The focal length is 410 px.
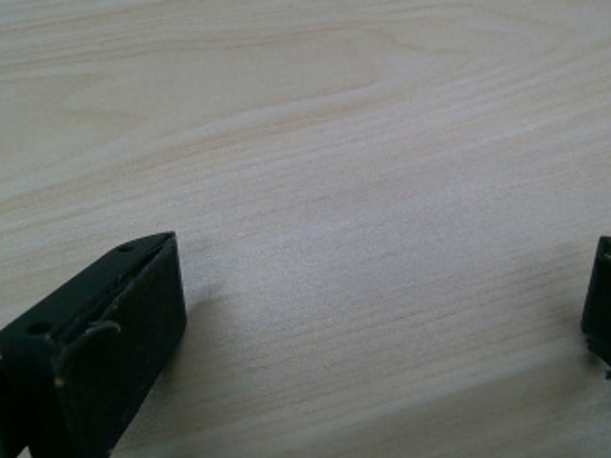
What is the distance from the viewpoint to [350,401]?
0.09 m

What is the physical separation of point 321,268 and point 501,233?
47mm

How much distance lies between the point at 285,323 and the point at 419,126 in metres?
0.07

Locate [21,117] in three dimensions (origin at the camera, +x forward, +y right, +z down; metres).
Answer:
(0.134, -0.086, -0.034)

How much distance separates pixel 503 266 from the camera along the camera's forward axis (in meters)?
0.10

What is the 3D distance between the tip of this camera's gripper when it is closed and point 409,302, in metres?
0.02

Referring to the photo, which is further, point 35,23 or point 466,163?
point 35,23

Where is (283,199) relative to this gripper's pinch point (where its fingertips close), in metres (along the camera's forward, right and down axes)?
(0.001, -0.027, -0.014)

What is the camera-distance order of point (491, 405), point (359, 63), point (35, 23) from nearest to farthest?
point (491, 405) → point (359, 63) → point (35, 23)

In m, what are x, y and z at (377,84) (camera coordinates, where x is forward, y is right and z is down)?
(0.126, 0.022, -0.045)

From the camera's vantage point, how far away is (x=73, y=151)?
0.412 ft

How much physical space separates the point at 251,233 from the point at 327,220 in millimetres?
20

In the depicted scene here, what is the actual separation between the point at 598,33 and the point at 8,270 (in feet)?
0.62

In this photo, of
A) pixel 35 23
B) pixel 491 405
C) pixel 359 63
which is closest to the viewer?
pixel 491 405

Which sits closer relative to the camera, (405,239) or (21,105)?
(405,239)

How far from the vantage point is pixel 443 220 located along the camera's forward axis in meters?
0.10

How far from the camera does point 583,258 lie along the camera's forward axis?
0.319ft

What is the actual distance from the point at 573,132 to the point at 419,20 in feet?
0.21

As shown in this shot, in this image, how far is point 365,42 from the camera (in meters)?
0.14

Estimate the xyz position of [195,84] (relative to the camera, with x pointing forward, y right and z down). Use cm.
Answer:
(13.3, -3.4, -4.5)

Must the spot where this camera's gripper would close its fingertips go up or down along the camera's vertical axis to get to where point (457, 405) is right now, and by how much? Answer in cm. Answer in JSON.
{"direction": "down", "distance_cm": 3.1}

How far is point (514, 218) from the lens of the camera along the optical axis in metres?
0.10

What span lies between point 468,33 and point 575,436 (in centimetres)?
12.1

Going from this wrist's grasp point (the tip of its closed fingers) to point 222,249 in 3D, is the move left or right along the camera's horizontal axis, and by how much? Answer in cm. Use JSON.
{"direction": "left", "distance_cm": 4.2}

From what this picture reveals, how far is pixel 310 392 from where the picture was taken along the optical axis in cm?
9.1

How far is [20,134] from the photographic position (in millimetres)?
131
